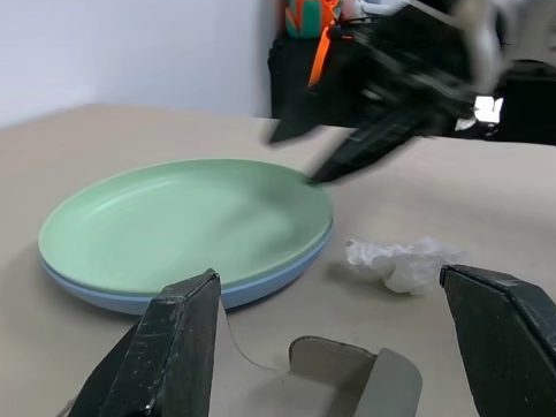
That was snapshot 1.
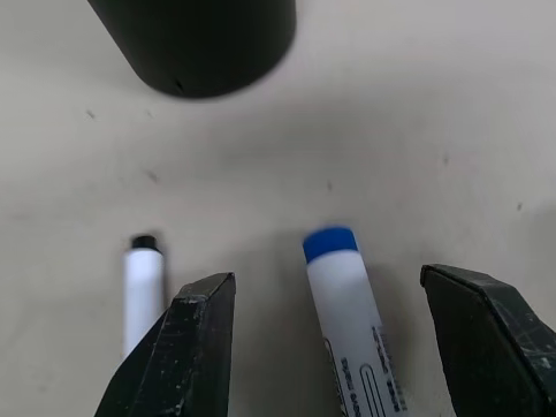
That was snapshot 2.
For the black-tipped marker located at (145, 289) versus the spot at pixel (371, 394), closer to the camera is the spot at pixel (371, 394).
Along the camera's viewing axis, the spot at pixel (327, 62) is 15.6 centimeters out.
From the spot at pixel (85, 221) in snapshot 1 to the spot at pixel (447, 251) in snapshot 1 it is 25.1 centimeters.
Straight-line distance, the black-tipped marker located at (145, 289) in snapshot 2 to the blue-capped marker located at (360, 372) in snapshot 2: 6.0 centimeters.
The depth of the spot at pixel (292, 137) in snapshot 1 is 27.4 centimeters.
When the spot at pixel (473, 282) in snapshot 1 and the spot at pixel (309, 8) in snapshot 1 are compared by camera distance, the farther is the spot at pixel (309, 8) in snapshot 1.
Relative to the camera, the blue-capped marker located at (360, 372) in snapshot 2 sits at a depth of 9.9 centimeters.
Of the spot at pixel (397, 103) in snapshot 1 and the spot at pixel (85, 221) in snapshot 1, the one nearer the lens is the spot at pixel (397, 103) in snapshot 1.
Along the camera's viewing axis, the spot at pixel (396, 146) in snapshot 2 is 13.7 centimeters out.
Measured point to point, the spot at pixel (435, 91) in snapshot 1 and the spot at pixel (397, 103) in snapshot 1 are 2.1 centimeters apart.
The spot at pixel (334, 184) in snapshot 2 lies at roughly 13.5 centimeters from the camera.
